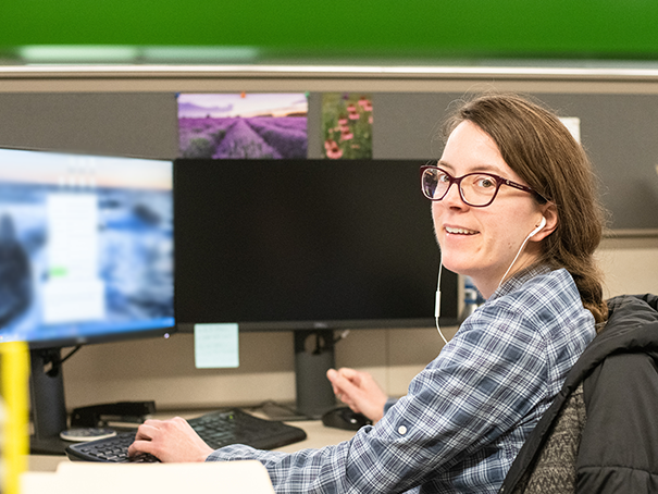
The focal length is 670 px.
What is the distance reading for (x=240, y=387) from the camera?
1.61 meters

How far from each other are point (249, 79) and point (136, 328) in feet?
2.04

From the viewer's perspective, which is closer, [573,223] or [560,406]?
[560,406]

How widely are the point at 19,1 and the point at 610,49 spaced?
4.54ft

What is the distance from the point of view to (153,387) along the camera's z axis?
62.5 inches

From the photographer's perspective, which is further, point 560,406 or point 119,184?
point 119,184

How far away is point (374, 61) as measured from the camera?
1.61 m

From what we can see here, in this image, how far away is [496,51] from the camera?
1.62 metres

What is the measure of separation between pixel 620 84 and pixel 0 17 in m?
1.47

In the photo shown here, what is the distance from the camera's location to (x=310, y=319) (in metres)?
1.50

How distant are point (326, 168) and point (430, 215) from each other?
26cm

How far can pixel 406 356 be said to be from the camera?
5.41ft

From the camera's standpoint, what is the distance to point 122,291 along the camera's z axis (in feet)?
4.56

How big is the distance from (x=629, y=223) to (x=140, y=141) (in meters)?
1.21

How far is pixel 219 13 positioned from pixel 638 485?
4.25 feet

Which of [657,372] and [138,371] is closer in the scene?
[657,372]

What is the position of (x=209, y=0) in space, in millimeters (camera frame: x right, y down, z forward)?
(-271, -559, 1539)

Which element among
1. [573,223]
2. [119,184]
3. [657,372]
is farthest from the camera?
[119,184]

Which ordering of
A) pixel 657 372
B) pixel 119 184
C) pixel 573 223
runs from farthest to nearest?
pixel 119 184, pixel 573 223, pixel 657 372

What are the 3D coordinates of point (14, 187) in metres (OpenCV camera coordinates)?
(-0.58, -0.11, 1.26)

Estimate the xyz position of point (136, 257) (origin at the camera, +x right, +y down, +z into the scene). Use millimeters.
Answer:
(-397, 21, 1407)

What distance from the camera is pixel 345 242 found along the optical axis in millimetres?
1506

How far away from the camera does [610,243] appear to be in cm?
168
